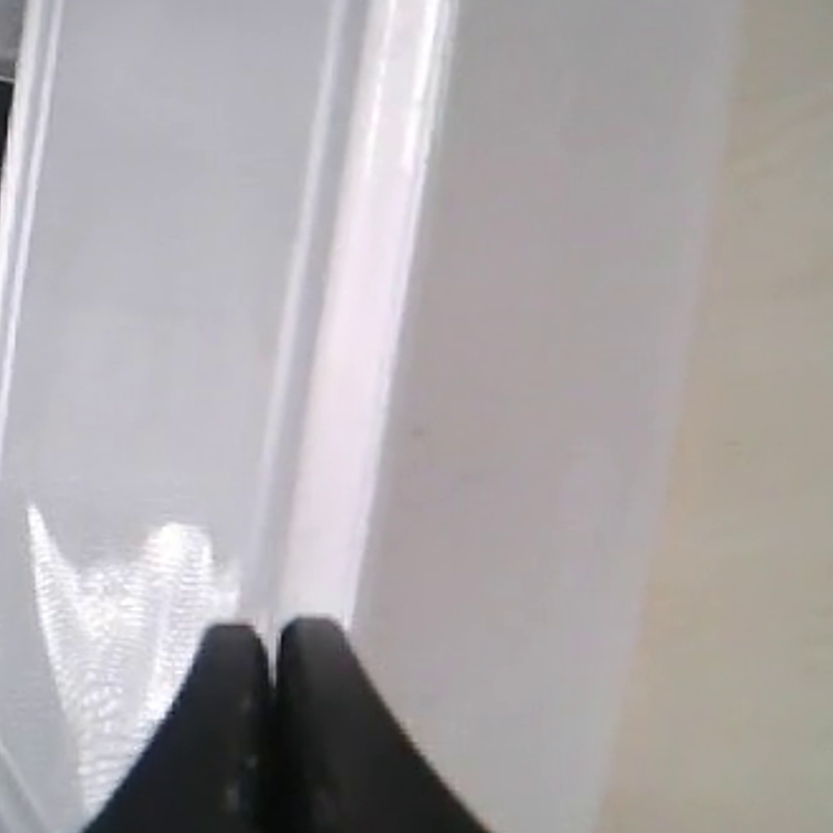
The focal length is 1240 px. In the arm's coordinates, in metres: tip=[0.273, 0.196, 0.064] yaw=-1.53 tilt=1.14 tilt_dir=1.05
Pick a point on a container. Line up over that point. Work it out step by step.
Container: at (327, 307)
Spot straight below the gripper: (792, 688)
Gap right in the image ≈ -0.015 m
Gap up in the image ≈ 0.044 m
Image right, in the arm's axes = (cos(yaw), sin(yaw)) = (cos(-1.53), sin(-1.53)) = (0.041, -0.999)
Image up, in the arm's axes = (-sin(yaw), cos(yaw)) = (0.999, 0.041)
Move = gap right * image right + gap up * image up = -0.015 * (0.041, -0.999) + 0.044 * (0.999, 0.041) = (0.043, 0.017) m
Goal = tip + move = (0.273, 0.196) + (0.043, 0.017) = (0.316, 0.213) m
Distance to move = sqrt(0.043^2 + 0.017^2) = 0.046 m
Lined up before the move (within 0.02 m)? 0.046 >= 0.02, so no
